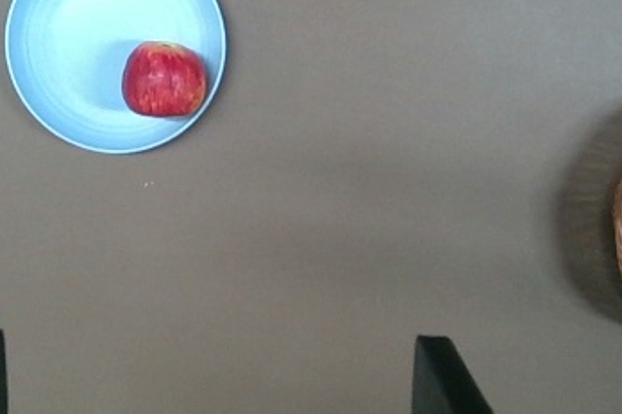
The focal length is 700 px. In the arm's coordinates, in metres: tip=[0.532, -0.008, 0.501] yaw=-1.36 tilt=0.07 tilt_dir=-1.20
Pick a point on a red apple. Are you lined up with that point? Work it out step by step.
Red apple: at (163, 79)
Spot straight below the gripper: (209, 139)
Error right in the picture ≈ -0.037 m
Error up in the picture ≈ 0.060 m
Picture right, in the arm's axes = (cos(yaw), sin(yaw)) = (cos(-1.36), sin(-1.36)) = (0.209, -0.978)
Picture up, in the arm's axes = (-sin(yaw), cos(yaw)) = (0.978, 0.209)
Move = error right · picture right + error up · picture up = -0.037 · (0.209, -0.978) + 0.060 · (0.978, 0.209) = (0.051, 0.049) m
New position = tip + move = (0.532, -0.008) + (0.051, 0.049) = (0.583, 0.041) m
Distance to move = √(0.051² + 0.049²) = 0.071 m
Lined up (within 0.02 m)? 0.071 ≥ 0.02, so no
